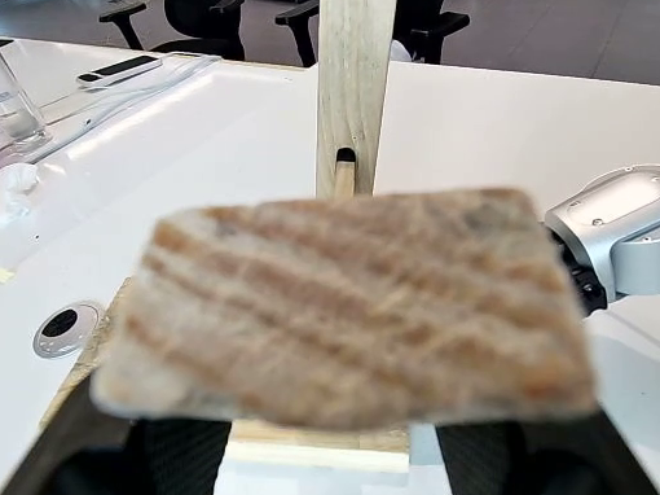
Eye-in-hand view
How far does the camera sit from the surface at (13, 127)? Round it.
54 centimeters
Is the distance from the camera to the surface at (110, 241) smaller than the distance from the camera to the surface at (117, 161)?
Yes
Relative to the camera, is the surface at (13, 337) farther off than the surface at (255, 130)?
No
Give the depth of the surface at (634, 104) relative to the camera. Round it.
49 centimeters
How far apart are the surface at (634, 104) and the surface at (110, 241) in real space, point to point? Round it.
62 centimeters
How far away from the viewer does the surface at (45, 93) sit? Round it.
65 centimeters
